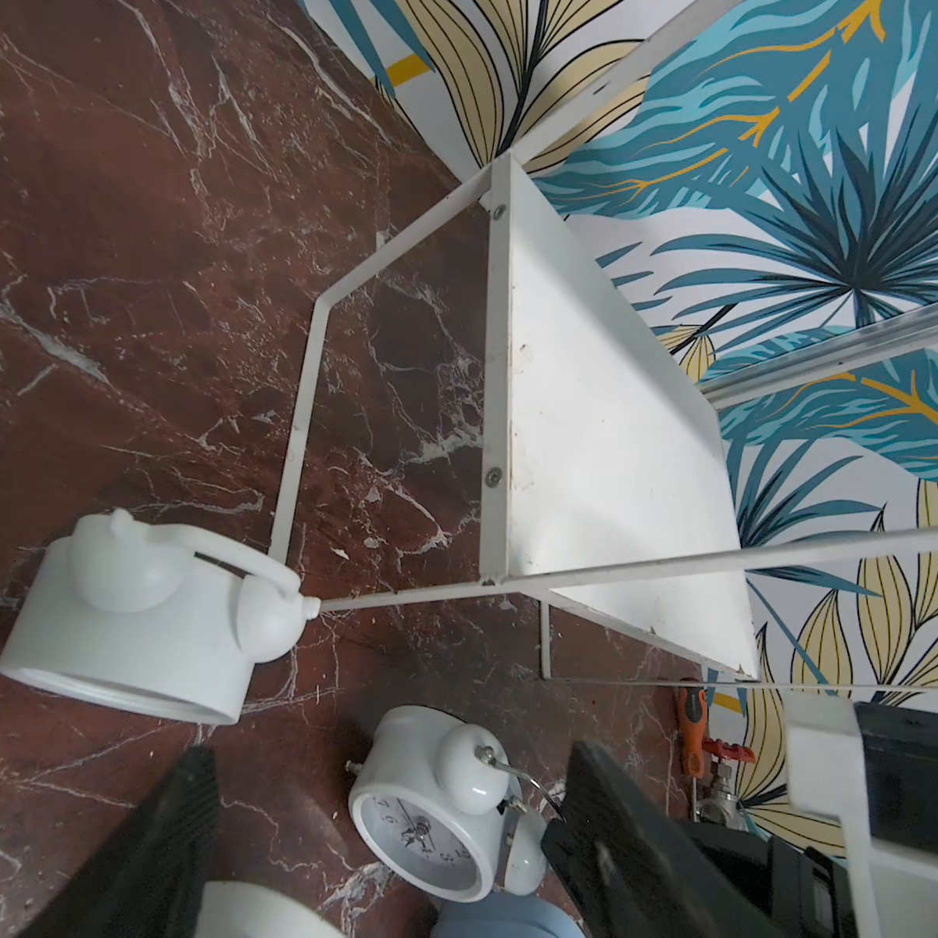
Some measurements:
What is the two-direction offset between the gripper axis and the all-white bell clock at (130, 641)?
To center the all-white bell clock at (130, 641) on the tool axis, the gripper moves 8.2 cm left and 3.3 cm down.
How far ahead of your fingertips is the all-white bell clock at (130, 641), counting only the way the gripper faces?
The approach-axis offset between the TCP and the all-white bell clock at (130, 641) is 6.2 cm.
